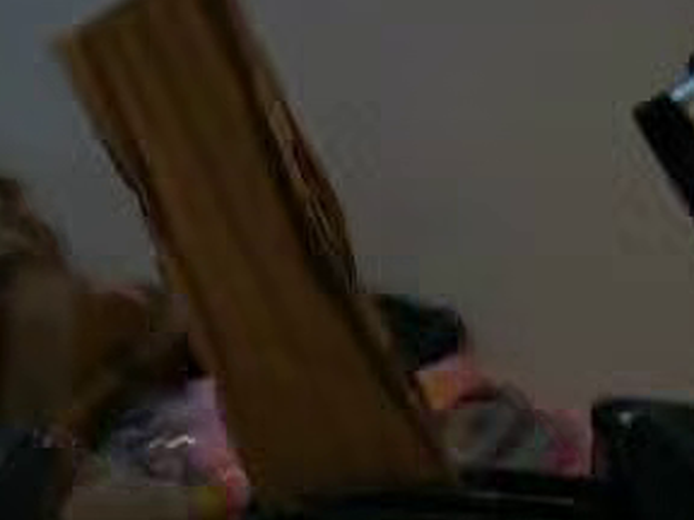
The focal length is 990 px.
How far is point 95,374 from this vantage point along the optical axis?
3.687ft

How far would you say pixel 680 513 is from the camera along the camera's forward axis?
0.10 metres

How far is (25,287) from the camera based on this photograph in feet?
3.79

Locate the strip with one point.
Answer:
[251,294]

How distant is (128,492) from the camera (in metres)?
0.80

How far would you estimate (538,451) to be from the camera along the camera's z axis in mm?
920

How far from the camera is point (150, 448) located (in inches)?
32.68

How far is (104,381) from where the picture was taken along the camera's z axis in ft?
3.10
